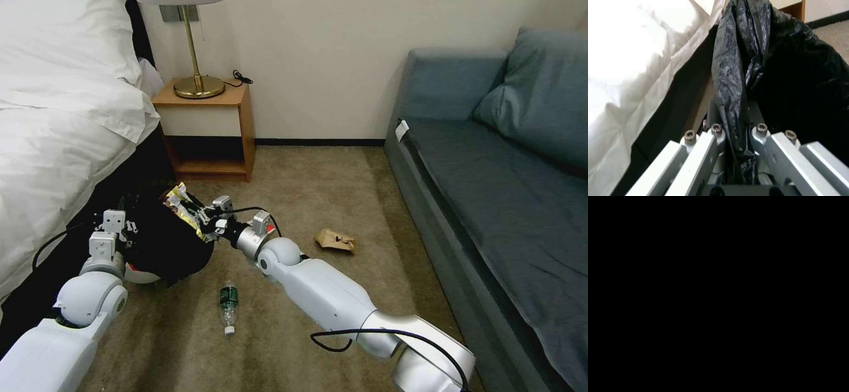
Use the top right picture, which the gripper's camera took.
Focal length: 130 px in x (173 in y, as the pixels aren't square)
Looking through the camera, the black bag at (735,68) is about 4.3in away.
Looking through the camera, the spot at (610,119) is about 7.7in away.
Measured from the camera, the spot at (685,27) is 15.9in away.
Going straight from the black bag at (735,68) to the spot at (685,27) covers 13.7in.
